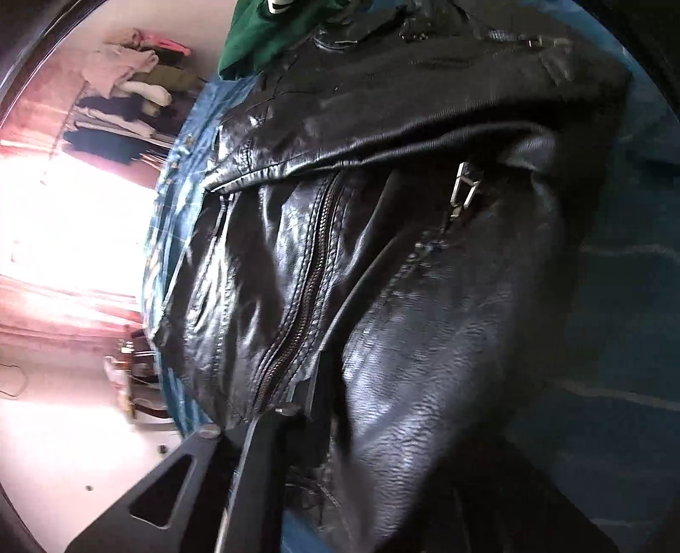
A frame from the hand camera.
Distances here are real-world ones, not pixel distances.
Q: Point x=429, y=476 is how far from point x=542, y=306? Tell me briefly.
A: The distance is about 7.2 centimetres.
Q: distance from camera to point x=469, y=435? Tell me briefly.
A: 7.2 centimetres.
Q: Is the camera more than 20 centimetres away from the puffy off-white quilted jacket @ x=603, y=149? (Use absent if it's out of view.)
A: absent
